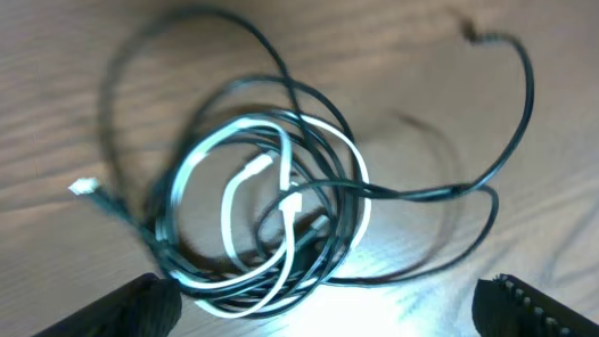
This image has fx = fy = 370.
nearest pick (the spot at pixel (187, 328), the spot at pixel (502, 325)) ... The spot at pixel (502, 325)
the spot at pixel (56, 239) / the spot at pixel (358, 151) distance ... 0.219 m
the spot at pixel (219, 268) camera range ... 0.277 m
